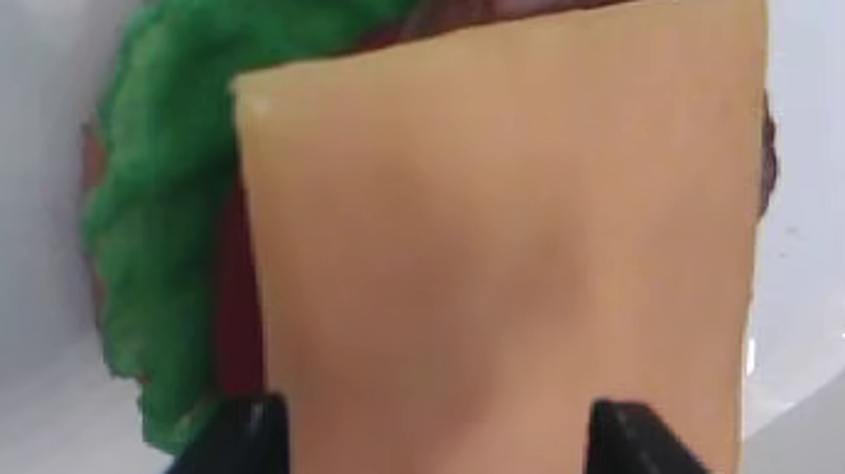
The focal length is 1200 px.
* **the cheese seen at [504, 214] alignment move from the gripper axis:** right: 0.8 centimetres, then up: 1.3 centimetres
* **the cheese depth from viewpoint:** 14.5 centimetres
